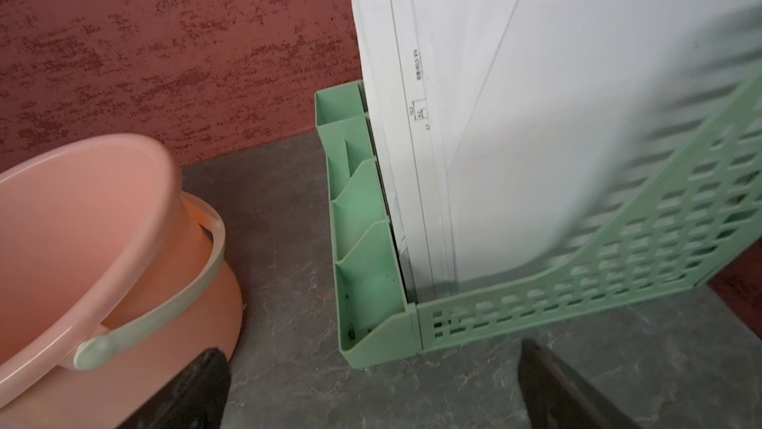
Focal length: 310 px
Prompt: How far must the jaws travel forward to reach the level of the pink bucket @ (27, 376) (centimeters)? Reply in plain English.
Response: 3.2 cm along the approach axis.

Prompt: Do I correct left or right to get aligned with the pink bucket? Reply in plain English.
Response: Hmm, left.

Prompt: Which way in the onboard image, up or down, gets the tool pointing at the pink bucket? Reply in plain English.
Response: Nudge it down.

